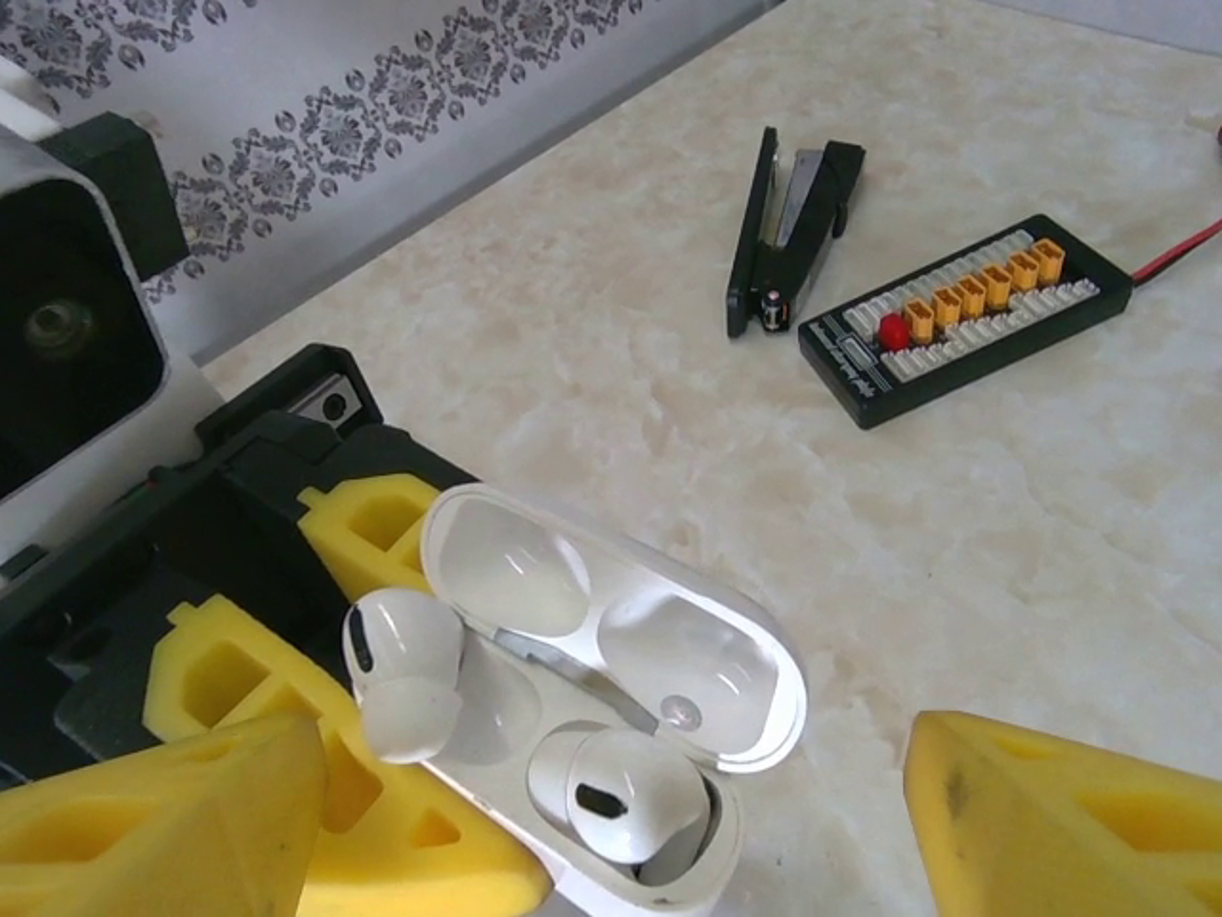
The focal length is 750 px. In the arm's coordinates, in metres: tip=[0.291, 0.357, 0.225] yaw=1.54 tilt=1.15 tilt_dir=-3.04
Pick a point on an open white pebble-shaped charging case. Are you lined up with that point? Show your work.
Open white pebble-shaped charging case: at (629, 640)
Going straight down, the gripper lands at: (616, 750)
Gap right in the image ≈ 0.003 m
Gap up in the image ≈ 0.014 m
Image right, in the arm's axes = (cos(yaw), sin(yaw)) = (cos(1.54), sin(1.54)) = (0.031, 1.000)
Image up, in the arm's axes = (-sin(yaw), cos(yaw)) = (-1.000, 0.031)
Move = gap right * image right + gap up * image up = 0.003 * (0.031, 1.000) + 0.014 * (-1.000, 0.031) = (-0.014, 0.003) m
New position = tip + move = (0.291, 0.357) + (-0.014, 0.003) = (0.277, 0.360) m
Length of the move = sqrt((-0.014)^2 + 0.003^2) = 0.014 m
Lined up (within 0.02 m)? 0.014 < 0.02, so yes
